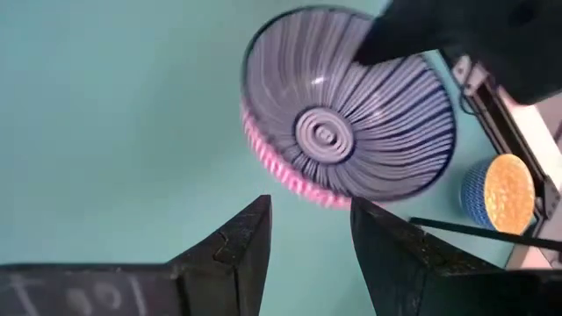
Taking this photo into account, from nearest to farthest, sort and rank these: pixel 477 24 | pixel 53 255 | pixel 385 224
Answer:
pixel 385 224, pixel 477 24, pixel 53 255

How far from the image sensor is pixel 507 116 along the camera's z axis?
1.644 ft

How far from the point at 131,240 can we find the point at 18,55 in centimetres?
18.1

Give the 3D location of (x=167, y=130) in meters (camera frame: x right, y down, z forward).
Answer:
(-0.113, -0.028, 0.277)

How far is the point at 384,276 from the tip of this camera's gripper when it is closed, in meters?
0.04

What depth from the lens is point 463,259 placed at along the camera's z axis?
61 millimetres

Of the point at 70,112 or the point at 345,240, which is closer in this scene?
the point at 70,112

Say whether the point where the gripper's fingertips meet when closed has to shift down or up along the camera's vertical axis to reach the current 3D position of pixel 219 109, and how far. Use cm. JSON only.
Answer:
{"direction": "up", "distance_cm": 7.2}

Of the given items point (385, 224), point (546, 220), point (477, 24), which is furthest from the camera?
point (546, 220)

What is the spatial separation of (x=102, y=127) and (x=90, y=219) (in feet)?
0.27

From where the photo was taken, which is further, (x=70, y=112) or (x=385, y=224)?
(x=70, y=112)

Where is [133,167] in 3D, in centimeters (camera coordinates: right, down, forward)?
(-13.8, 0.7, 26.2)

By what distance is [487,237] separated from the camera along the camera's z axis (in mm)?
336

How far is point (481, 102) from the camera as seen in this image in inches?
18.68

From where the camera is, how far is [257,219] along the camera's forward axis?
0.08m

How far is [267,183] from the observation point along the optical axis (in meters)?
0.32

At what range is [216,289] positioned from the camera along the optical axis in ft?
0.16

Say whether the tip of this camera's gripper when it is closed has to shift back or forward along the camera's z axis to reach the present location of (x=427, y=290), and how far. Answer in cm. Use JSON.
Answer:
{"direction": "back", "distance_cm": 5.2}

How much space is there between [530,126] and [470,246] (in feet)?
0.91

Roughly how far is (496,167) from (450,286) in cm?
47.8

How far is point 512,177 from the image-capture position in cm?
43.6

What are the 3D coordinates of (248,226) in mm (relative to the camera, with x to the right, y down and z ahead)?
(-10, 18, 79)

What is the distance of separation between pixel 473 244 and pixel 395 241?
0.48m

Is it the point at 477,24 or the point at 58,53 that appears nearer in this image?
the point at 477,24

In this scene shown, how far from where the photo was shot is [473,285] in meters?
0.04

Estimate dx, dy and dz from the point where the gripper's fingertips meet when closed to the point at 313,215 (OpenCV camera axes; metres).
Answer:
(0.026, 0.047, 0.227)

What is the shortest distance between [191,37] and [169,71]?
0.146 feet
